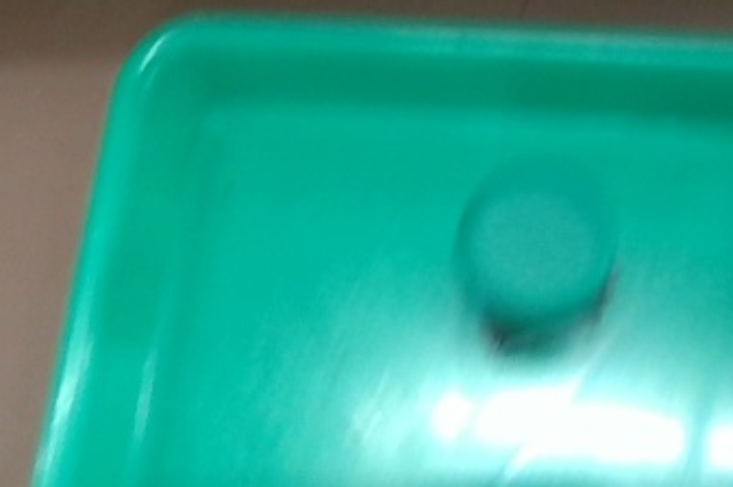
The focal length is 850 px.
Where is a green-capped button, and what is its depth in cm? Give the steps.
Position in the image: (533, 259)
Opposite edges: (457, 253), (614, 253)
Size in the image = 614 - 457 = 157 px
Actual size ~ 3.9 cm
Depth = focal length * actual size / size in the image = 850 * 3.9 / 157 = 21.1 cm
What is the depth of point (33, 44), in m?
0.324
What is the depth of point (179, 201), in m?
0.300
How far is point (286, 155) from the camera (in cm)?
30.2
